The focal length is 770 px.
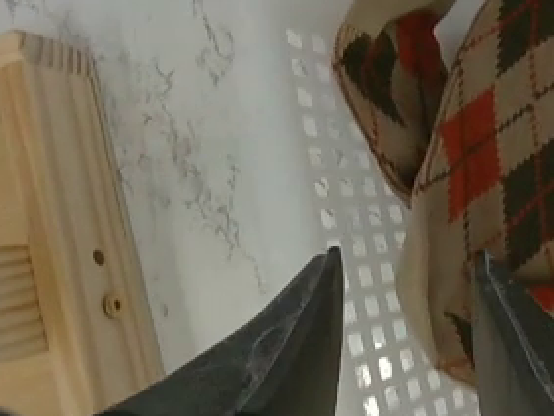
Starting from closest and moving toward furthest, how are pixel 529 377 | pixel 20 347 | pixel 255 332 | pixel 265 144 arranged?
pixel 529 377 → pixel 255 332 → pixel 265 144 → pixel 20 347

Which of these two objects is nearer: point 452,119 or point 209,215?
point 452,119

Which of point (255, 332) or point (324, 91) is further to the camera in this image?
point (324, 91)

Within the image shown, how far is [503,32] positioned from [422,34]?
3.1 cm

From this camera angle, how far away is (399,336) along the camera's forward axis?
0.270 metres

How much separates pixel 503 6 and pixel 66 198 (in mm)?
204

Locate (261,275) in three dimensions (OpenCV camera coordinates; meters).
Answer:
(-0.006, 0.030, 0.362)

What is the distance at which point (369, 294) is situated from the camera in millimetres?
261

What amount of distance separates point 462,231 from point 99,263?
0.170m

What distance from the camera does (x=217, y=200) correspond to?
1.224ft

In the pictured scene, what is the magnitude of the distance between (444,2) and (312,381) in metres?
0.215

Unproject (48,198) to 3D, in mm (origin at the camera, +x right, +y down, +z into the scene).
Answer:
(-95, -5, 349)

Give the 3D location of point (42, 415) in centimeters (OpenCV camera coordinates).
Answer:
(-10.6, 9.5, 38.3)

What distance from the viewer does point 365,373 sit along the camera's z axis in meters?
0.247

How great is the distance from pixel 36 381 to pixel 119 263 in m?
0.066

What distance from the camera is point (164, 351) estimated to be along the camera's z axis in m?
0.382

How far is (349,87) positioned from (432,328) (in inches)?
3.41

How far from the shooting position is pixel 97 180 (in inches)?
14.91

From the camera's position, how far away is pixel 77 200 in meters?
0.363

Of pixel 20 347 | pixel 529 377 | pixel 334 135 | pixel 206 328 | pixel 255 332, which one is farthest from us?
pixel 206 328

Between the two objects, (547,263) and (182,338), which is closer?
(547,263)

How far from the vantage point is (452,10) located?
1.045 ft

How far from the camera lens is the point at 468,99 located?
0.279 m
